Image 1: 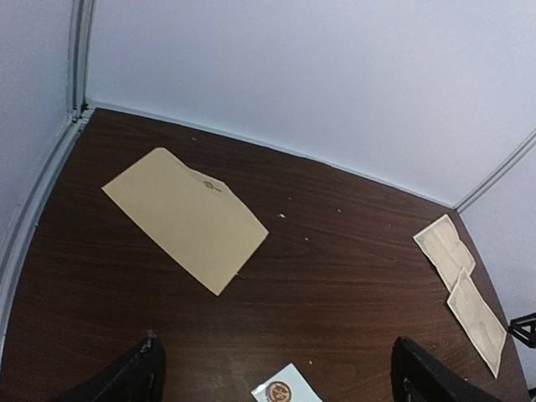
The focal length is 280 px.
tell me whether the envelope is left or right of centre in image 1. Left
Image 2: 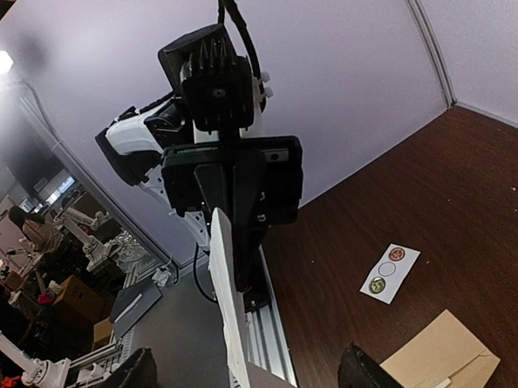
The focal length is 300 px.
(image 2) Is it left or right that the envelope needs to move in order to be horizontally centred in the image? Left
